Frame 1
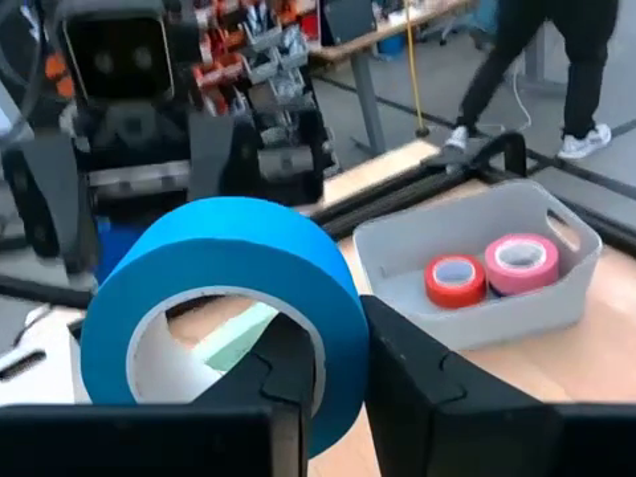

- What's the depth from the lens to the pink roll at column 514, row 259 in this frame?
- 16.2 inches
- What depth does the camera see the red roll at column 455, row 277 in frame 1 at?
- 17.7 inches
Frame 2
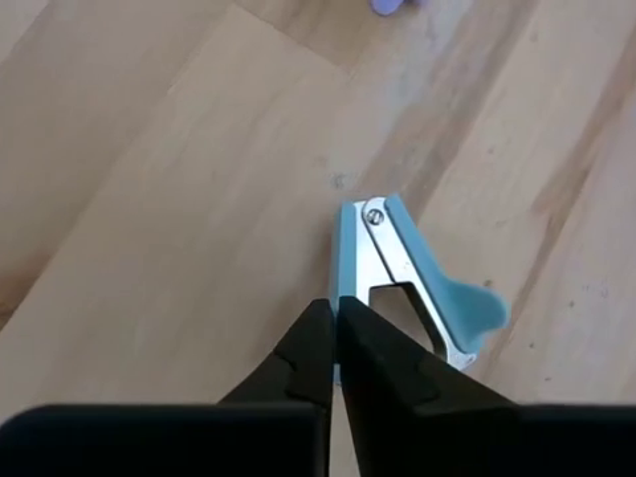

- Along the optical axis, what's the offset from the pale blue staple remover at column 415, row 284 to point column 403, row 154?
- 0.8 inches
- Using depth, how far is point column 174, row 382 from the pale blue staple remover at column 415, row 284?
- 3.0 inches
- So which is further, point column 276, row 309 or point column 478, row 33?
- Point column 478, row 33
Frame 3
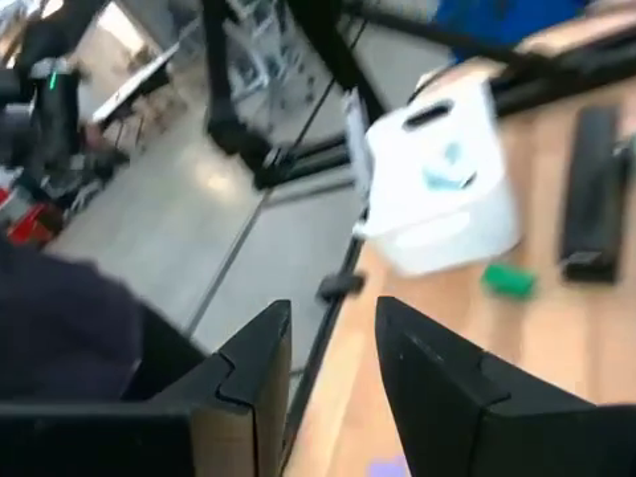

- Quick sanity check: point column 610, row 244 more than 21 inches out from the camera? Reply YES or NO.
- NO
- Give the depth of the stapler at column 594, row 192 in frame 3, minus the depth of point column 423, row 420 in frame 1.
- 10.6 inches
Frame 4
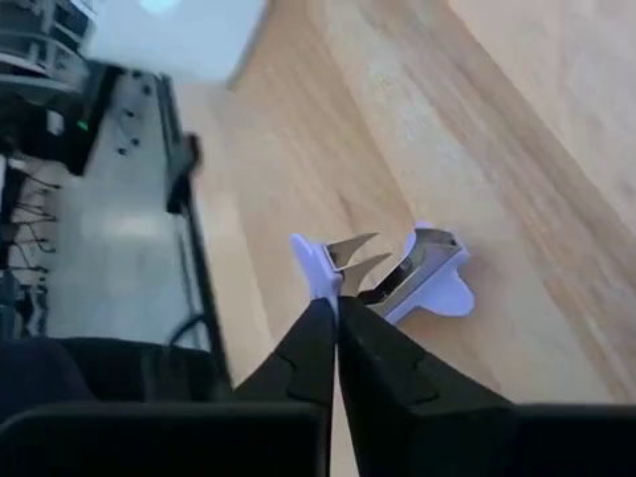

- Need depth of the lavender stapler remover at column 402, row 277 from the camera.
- 5.0 inches
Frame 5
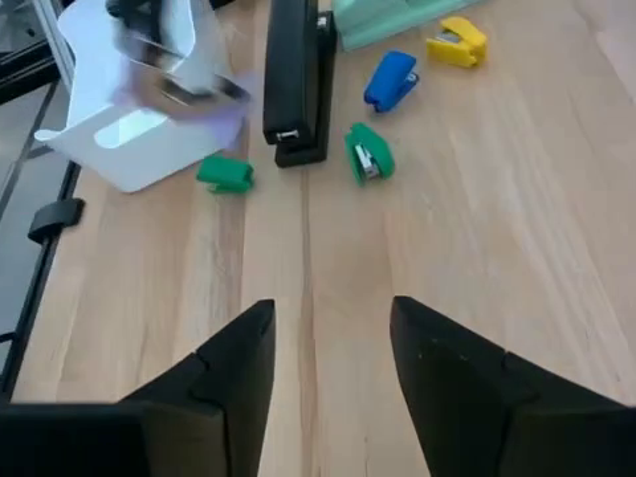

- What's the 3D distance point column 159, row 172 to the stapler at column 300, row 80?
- 5.4 inches
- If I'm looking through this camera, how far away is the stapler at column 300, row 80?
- 11.1 inches
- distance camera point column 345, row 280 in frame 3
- 18.9 inches
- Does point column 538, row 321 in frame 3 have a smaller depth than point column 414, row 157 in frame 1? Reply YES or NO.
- YES
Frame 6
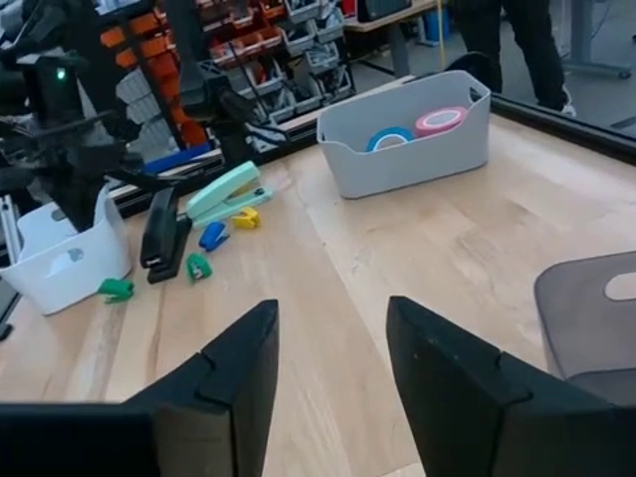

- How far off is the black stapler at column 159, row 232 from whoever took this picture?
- 20.3 inches
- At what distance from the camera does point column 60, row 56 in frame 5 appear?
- 16.3 inches
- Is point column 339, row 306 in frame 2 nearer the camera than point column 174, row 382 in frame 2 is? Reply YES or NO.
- YES
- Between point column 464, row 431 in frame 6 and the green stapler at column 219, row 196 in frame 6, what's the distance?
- 21.4 inches
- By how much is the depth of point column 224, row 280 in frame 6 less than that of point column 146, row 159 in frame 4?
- 99.8 inches
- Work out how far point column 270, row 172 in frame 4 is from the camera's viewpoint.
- 8.5 inches
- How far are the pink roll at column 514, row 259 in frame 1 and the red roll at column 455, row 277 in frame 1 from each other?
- 2.4 inches
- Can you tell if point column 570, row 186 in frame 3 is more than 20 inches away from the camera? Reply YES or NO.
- NO
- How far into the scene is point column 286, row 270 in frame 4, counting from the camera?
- 7.8 inches
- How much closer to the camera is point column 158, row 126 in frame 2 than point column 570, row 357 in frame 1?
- 9.5 inches
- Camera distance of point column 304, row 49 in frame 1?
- 80.4 inches
